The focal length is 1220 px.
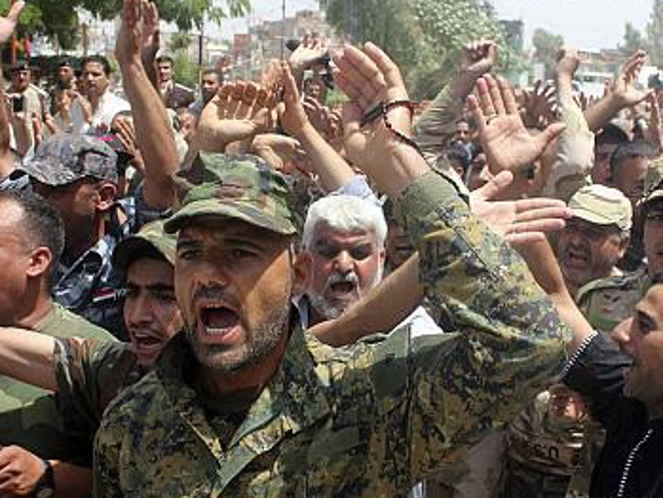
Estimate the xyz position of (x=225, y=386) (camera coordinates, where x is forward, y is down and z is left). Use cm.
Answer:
(248, 28, 22)

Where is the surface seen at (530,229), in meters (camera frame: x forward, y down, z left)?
(2.40, -0.04, -0.40)

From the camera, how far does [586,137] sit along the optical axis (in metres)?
5.97

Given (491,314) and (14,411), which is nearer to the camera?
(491,314)

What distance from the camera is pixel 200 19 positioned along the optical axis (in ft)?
79.7

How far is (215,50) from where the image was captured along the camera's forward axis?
68.7 metres

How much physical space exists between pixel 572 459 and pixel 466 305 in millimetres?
1810

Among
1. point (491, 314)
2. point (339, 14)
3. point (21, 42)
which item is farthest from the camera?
point (339, 14)

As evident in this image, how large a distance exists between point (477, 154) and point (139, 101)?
4625 mm

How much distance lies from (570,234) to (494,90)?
1.66 metres

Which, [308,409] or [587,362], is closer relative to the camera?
[308,409]

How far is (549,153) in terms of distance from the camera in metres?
5.42

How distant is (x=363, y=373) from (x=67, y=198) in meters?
2.37

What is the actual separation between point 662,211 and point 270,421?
7.58 feet

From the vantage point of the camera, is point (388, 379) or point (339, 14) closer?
point (388, 379)

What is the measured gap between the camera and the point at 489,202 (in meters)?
2.64

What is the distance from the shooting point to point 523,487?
12.9ft

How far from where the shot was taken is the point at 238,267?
92.9 inches

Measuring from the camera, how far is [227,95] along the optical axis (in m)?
4.72

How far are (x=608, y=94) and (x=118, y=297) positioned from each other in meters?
3.74

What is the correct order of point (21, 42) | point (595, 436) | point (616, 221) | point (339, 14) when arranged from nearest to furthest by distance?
point (595, 436) → point (616, 221) → point (21, 42) → point (339, 14)

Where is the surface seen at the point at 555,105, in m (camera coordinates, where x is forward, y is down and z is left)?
(6.48, -0.77, -1.20)

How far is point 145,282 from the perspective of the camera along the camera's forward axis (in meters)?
3.21
